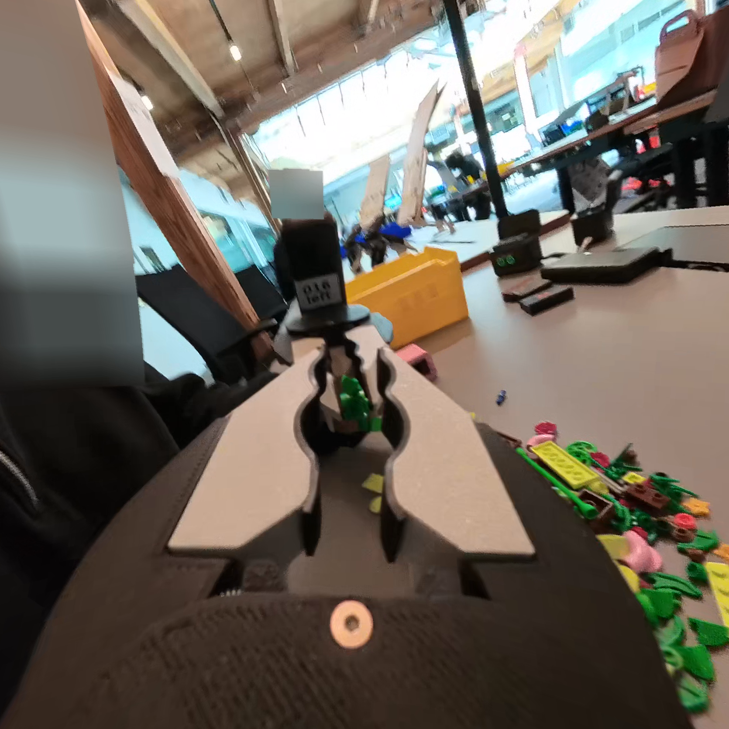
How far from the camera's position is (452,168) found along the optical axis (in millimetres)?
4563

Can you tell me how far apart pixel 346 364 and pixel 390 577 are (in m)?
0.155

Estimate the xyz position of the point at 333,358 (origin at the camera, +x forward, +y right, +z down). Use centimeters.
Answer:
(28.5, -2.6, -0.4)

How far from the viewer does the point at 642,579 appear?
16.1cm

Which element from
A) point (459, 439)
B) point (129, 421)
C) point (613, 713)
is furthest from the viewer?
point (129, 421)

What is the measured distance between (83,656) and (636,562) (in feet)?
0.680

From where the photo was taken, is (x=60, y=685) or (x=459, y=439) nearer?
(x=60, y=685)

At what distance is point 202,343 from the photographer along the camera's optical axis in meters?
1.269

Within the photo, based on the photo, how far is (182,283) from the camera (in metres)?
1.461

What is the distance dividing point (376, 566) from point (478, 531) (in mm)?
189

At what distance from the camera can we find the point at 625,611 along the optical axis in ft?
0.179

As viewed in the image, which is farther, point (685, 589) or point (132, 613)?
point (685, 589)

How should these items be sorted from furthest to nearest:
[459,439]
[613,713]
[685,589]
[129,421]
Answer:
[129,421] → [685,589] → [459,439] → [613,713]

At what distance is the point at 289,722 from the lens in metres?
0.039

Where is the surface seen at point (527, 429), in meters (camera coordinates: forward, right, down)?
(0.283, 0.129, 0.054)

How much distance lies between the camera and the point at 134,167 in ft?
5.545

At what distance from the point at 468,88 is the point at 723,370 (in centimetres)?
163.4

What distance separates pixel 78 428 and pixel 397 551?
0.344 meters

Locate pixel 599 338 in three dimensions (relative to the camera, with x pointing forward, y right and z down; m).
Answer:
(0.356, 0.230, -0.023)

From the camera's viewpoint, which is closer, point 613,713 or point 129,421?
point 613,713

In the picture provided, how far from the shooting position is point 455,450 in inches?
3.31

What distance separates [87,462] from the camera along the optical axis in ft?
0.951

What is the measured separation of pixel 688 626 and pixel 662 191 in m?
3.396
